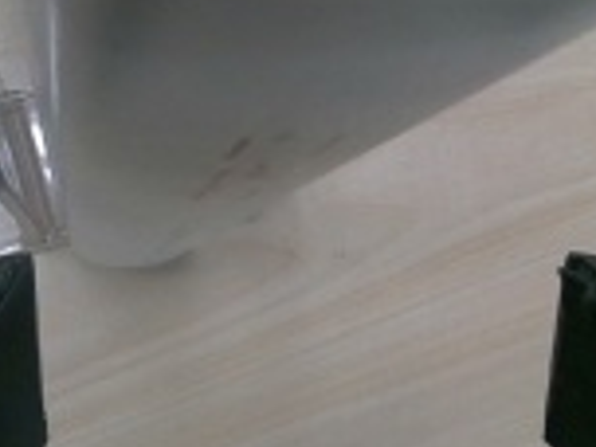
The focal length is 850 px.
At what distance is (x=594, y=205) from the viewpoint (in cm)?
28.4

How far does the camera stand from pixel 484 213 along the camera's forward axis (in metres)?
0.274

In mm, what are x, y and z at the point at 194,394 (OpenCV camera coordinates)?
(-31, 50, 248)

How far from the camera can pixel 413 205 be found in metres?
0.269

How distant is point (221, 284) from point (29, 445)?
15.8 centimetres

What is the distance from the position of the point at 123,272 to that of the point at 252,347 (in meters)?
0.044

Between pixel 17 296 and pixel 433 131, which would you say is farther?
pixel 433 131

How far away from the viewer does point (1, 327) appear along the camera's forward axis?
0.087 m

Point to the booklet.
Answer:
(327, 25)

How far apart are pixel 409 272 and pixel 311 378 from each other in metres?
0.045

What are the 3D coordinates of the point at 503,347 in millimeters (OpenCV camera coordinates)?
(64, 39, 273)

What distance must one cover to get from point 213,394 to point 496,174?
0.112 metres

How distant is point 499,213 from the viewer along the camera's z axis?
0.275m

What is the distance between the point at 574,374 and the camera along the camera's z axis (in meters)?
0.100

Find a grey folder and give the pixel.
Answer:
(248, 64)

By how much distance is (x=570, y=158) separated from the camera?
28.3 cm

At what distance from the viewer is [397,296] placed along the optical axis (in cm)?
26.5
